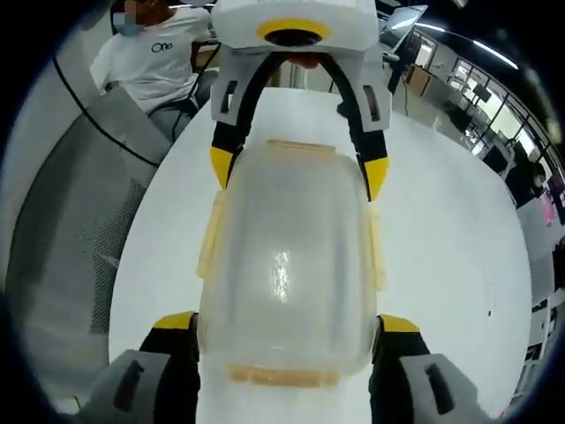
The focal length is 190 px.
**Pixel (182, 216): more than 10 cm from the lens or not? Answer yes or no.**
Yes.

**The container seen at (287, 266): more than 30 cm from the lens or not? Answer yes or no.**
No.

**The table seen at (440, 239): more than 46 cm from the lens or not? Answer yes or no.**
No.

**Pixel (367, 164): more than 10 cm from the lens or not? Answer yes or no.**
Yes.

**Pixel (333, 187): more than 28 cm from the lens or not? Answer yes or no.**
No.

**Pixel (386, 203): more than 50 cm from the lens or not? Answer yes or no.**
No.

